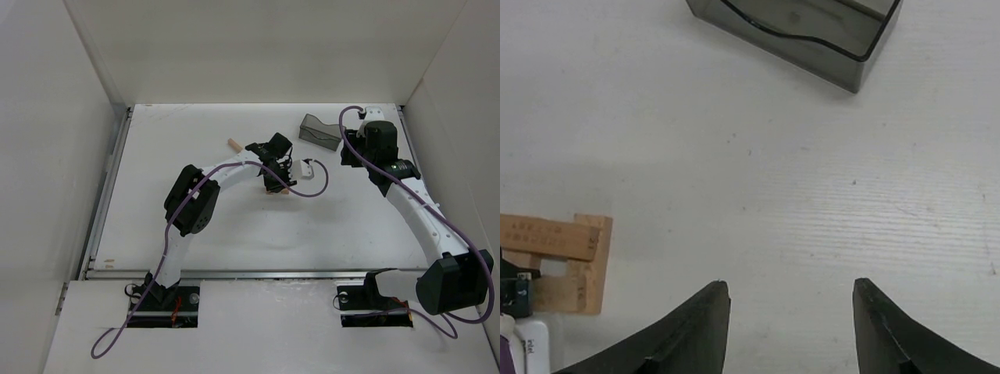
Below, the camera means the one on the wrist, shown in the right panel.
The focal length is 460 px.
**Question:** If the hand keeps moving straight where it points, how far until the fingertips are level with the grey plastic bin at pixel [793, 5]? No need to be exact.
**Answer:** 30 centimetres.

